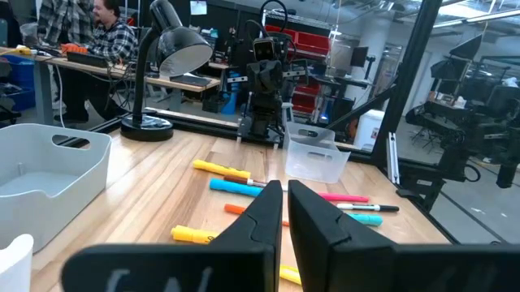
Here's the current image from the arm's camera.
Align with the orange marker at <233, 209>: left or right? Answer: For alignment with the orange marker at <233, 209>, the direction of travel is left.
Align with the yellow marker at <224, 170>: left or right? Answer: For alignment with the yellow marker at <224, 170>, the direction of travel is left.
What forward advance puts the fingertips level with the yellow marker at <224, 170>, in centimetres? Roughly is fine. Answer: The axial distance from the jaws to the yellow marker at <224, 170> is 38 centimetres.
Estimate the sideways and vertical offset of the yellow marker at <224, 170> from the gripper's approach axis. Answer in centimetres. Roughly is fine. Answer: Aligning the claw with the yellow marker at <224, 170> in the gripper frame takes 9 centimetres to the left and 17 centimetres down.
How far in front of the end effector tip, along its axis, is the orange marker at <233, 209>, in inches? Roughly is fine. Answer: The forward distance from the fingertips along the gripper's axis to the orange marker at <233, 209> is 10 inches.
